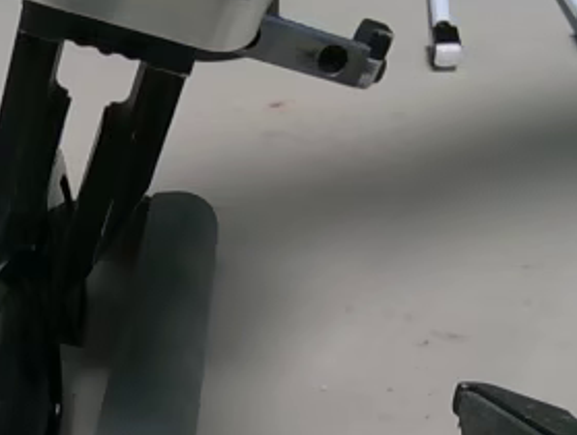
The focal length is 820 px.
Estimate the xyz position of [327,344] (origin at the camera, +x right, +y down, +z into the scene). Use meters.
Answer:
(0.011, 0.038, 0.241)

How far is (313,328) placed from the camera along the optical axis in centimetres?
24.8

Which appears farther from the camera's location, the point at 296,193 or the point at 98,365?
the point at 296,193

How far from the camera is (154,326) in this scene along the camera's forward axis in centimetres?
21.5

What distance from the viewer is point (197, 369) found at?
21.4 centimetres

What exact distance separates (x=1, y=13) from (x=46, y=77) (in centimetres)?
42.9

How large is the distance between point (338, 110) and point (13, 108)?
0.811ft

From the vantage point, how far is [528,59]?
0.406m

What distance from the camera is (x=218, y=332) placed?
0.247 m

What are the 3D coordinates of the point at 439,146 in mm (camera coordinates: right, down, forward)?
(58, -27, 341)

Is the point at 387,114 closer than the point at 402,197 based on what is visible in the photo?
No

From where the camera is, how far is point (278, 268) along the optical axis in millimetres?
275

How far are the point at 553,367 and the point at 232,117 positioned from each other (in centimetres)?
19.3

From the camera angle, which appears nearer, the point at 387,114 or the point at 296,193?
the point at 296,193

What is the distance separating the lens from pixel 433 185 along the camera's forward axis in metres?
0.315

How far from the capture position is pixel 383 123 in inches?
14.20

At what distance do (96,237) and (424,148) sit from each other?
0.204 metres
